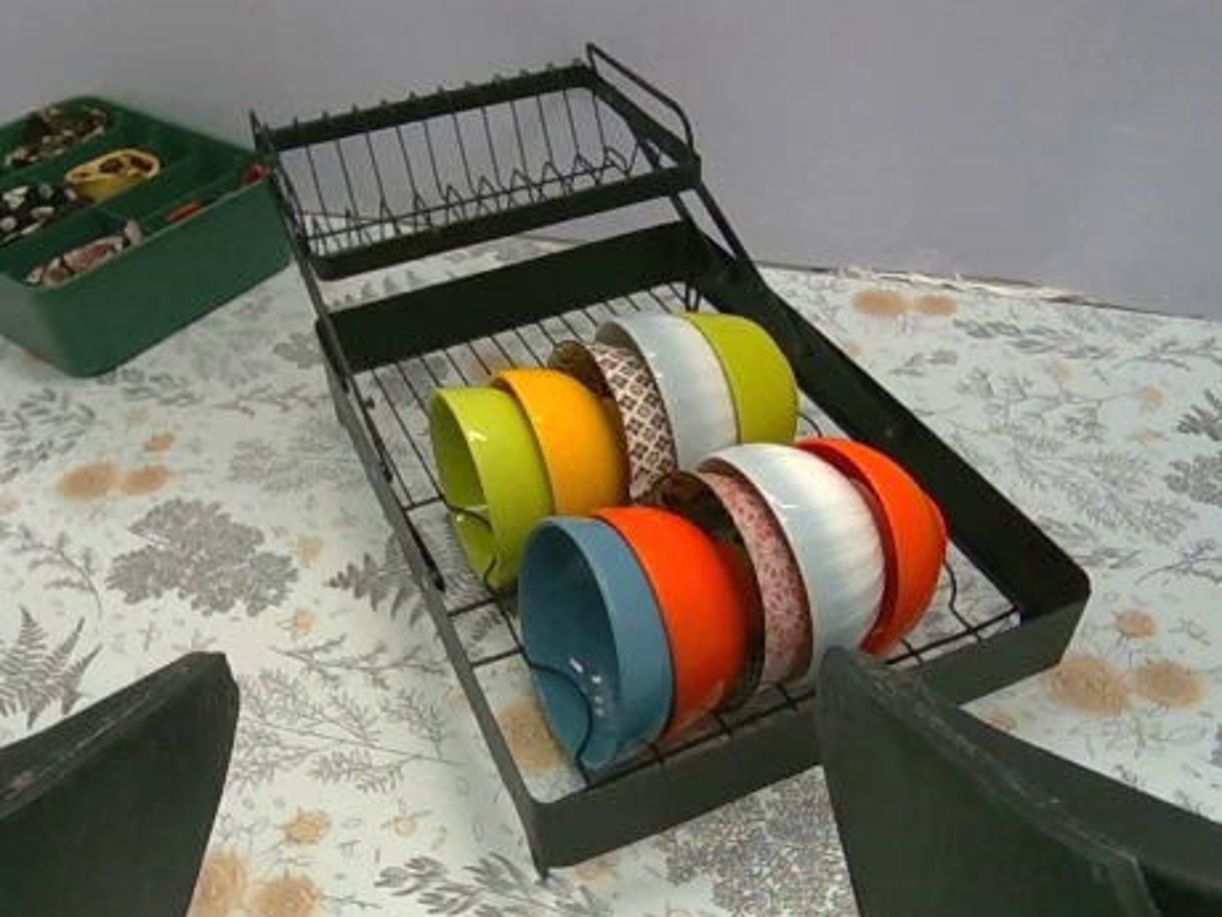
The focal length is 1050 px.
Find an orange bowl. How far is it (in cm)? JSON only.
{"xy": [912, 524], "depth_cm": 47.0}
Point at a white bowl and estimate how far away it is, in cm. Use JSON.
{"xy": [824, 514], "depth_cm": 45.1}
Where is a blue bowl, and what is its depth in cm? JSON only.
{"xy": [580, 684], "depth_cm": 51.3}
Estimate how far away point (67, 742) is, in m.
0.105
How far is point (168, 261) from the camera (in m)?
0.776
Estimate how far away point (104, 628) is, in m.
0.598
